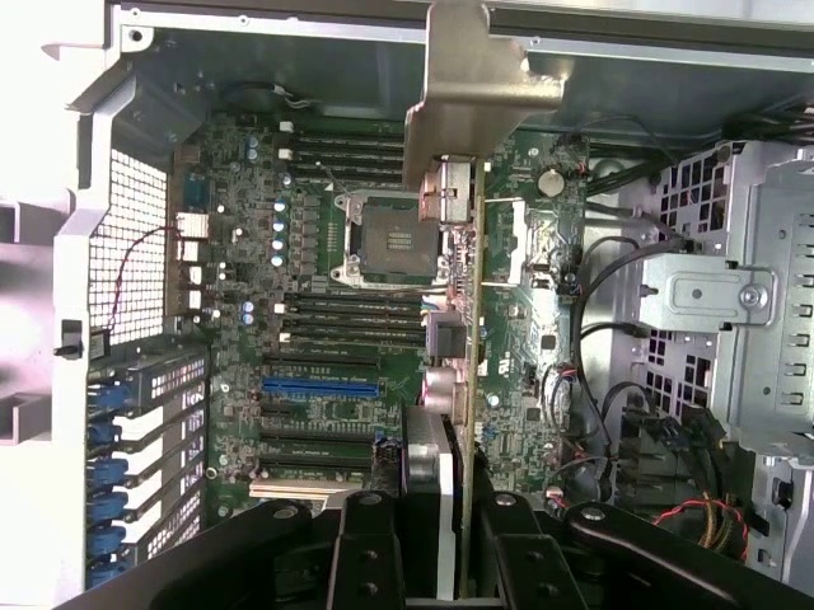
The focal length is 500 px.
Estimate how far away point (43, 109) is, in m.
0.395
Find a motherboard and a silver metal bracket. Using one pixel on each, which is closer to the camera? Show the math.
Motherboard: at (328, 280), depth ~ 38.6 cm
Silver metal bracket: at (691, 292), depth ~ 31.0 cm
Depths: 31.0 < 38.6
Answer: silver metal bracket
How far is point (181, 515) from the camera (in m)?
0.350
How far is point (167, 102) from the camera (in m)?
0.284
